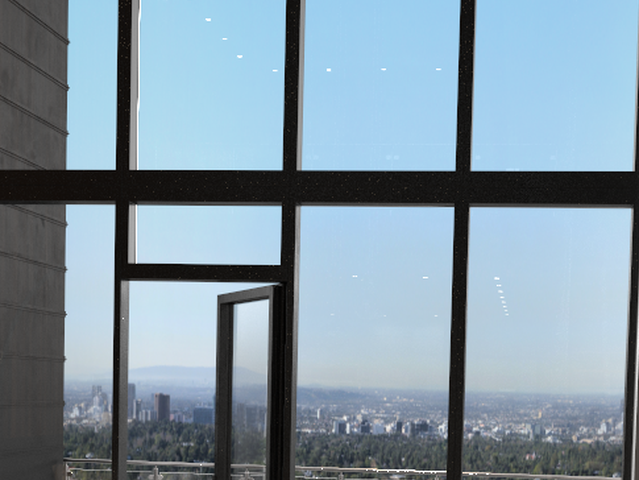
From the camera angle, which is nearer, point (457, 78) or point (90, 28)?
point (457, 78)

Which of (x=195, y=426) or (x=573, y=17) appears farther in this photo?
(x=195, y=426)

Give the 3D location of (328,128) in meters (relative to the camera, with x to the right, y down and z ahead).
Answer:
(0.05, -0.54, 5.98)

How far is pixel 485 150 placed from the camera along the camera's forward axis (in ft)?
19.1

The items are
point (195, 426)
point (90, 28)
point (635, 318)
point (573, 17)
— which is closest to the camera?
point (635, 318)

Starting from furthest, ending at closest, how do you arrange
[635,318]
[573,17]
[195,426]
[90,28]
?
1. [195,426]
2. [90,28]
3. [573,17]
4. [635,318]

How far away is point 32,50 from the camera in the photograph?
249 inches

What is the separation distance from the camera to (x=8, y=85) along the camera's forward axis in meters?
6.32

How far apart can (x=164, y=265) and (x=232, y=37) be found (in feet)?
3.94

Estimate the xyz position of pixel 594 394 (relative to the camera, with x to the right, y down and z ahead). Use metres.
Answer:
(1.35, 0.75, 5.56)

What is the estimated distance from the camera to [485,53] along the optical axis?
5.89m

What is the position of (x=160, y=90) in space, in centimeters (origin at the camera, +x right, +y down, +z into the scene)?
(-80, -74, 617)

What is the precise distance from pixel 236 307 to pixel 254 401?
1.95 feet

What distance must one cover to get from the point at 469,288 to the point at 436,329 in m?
0.26

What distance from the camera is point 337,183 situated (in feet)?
19.1

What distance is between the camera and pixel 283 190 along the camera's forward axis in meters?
5.87

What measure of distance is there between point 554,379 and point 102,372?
232 centimetres

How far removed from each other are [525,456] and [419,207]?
134cm

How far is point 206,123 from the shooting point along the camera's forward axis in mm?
6099

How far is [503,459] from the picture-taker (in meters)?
5.60

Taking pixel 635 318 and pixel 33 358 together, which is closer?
pixel 635 318

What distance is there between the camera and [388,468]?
224 inches

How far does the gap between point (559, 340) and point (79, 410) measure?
8.18 feet
